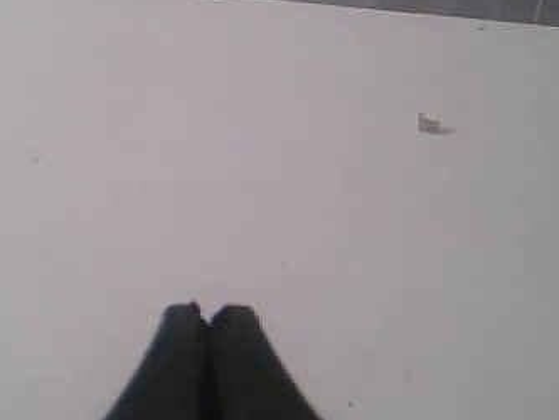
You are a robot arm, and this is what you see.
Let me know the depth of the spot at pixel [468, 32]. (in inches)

28.0

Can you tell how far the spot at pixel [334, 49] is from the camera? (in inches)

26.5

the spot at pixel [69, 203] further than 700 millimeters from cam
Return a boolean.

false

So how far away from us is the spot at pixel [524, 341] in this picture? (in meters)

0.413

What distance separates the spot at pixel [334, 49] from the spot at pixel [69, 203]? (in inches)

11.2

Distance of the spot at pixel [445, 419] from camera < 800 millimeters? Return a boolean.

true

